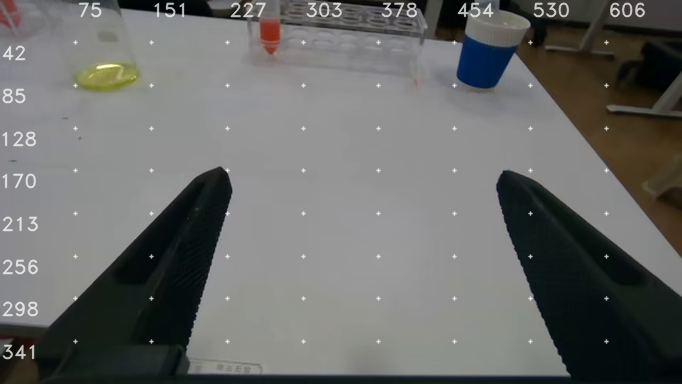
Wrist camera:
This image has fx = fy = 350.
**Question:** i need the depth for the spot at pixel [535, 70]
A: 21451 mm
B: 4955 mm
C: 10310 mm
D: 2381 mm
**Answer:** D: 2381 mm

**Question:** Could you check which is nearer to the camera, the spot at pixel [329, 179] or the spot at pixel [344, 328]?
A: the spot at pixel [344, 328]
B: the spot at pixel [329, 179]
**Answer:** A: the spot at pixel [344, 328]

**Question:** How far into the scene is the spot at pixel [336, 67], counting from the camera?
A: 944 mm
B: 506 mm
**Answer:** B: 506 mm

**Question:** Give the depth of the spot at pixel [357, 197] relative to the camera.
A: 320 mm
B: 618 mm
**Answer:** A: 320 mm

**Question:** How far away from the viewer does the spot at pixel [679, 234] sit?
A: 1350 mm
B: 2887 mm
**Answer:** A: 1350 mm

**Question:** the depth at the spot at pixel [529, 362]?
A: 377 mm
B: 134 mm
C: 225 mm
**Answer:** C: 225 mm

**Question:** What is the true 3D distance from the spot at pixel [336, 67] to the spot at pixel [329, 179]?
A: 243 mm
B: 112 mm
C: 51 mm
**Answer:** A: 243 mm

